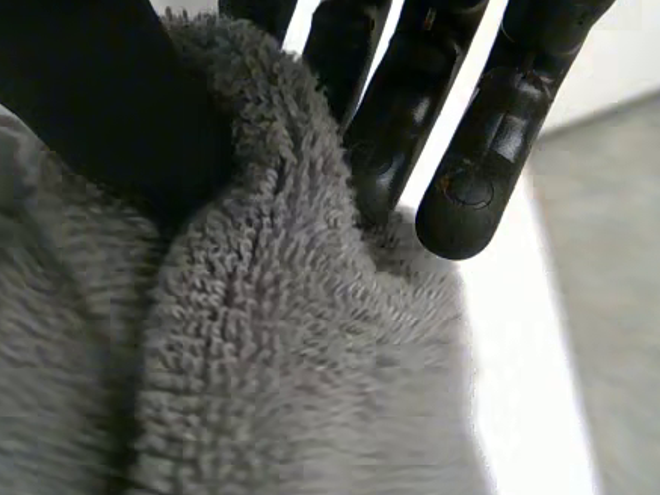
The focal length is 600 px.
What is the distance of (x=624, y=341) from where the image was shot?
702 millimetres

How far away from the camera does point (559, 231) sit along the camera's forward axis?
80.6 cm

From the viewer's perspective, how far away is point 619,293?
0.729 metres

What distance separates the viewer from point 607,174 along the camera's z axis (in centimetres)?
80.7

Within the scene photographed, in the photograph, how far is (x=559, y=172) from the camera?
2.773 ft

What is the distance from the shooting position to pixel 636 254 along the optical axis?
0.740 metres

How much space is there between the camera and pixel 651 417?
2.145 ft

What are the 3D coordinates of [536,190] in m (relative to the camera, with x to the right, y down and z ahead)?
(0.284, -0.079, 0.851)

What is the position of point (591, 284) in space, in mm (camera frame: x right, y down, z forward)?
(315, 45, 751)

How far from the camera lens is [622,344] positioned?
27.61 inches

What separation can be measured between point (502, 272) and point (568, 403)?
17.4 cm

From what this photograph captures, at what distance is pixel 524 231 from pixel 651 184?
0.514 feet

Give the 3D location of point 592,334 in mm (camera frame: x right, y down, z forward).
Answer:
(304, 101, 723)

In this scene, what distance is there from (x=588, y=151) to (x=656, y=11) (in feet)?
0.606

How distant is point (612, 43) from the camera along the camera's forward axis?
777 millimetres

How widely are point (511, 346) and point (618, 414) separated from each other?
164 mm

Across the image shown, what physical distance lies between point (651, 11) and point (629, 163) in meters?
0.184
